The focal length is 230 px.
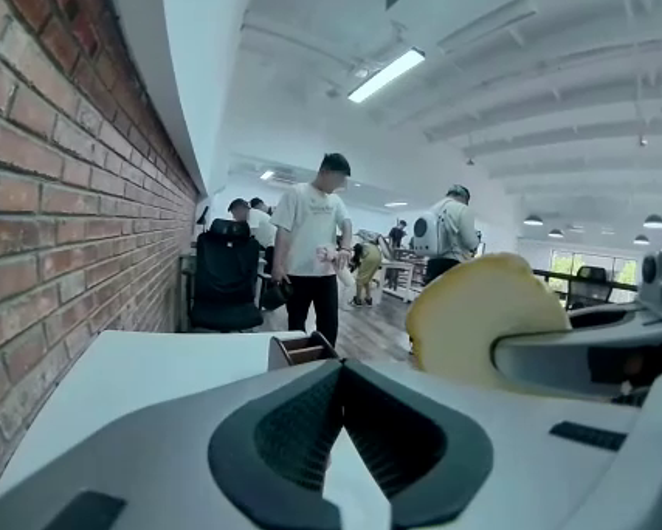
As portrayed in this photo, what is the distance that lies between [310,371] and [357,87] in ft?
9.989

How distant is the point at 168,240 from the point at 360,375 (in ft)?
5.292

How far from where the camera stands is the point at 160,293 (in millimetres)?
1183

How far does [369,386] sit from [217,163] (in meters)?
3.482

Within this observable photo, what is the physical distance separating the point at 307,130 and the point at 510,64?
2.881 metres

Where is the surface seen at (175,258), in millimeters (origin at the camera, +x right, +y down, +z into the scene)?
(-1204, -42, 1637)

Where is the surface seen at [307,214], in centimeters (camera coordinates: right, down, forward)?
(-15.0, -32.2, 146.2)

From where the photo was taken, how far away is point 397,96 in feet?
9.646

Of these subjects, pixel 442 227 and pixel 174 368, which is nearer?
pixel 174 368

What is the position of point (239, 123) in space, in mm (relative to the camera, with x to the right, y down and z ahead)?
(-1275, -1929, 2774)

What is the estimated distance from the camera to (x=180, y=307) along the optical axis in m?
1.854

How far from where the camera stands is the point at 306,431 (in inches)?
3.00

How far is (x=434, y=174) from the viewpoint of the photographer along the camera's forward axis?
13.640 ft

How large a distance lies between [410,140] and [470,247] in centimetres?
294.8

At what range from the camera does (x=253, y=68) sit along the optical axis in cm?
225.3

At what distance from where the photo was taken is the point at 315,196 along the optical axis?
1468 mm

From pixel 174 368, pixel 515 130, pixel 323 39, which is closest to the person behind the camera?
pixel 174 368

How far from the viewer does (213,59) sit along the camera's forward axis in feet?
2.570

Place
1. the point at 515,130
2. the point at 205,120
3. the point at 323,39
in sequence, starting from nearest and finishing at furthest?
the point at 205,120 → the point at 323,39 → the point at 515,130

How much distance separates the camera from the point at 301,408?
75mm

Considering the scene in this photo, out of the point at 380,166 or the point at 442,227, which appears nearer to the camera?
the point at 442,227

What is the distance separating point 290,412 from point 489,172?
20.558 feet

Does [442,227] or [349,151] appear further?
[349,151]
